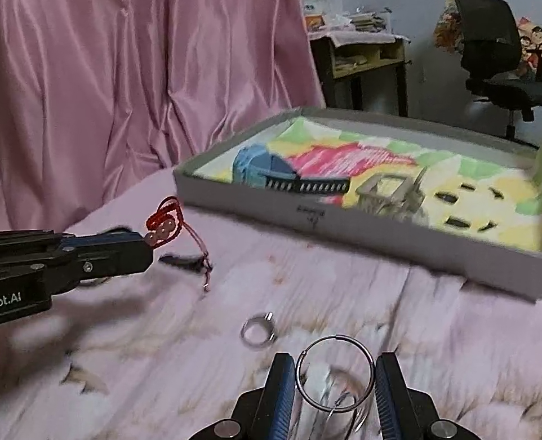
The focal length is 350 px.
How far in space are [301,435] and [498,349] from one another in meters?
0.113

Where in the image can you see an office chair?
(503, 59)

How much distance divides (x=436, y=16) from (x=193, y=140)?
1661 mm

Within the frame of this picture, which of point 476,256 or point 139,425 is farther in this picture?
point 476,256

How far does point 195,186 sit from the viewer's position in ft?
1.079

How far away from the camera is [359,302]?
20.2 cm

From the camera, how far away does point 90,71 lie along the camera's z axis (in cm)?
58.1

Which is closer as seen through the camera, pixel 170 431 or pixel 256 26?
pixel 170 431

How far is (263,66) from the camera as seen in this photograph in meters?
1.003

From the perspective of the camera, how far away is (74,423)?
0.429 ft

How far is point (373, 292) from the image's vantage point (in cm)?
20.7

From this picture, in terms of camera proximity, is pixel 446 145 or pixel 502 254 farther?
pixel 446 145

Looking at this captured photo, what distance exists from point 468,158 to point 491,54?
132.6 centimetres

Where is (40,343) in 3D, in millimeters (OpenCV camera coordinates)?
(-157, 71, 181)

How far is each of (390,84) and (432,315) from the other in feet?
6.781

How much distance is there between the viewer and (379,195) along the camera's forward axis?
249 mm

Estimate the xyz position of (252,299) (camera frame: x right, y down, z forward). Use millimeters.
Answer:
(-13, 51, 219)

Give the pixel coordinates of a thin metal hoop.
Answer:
(335,374)

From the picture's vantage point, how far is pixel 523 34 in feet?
4.431
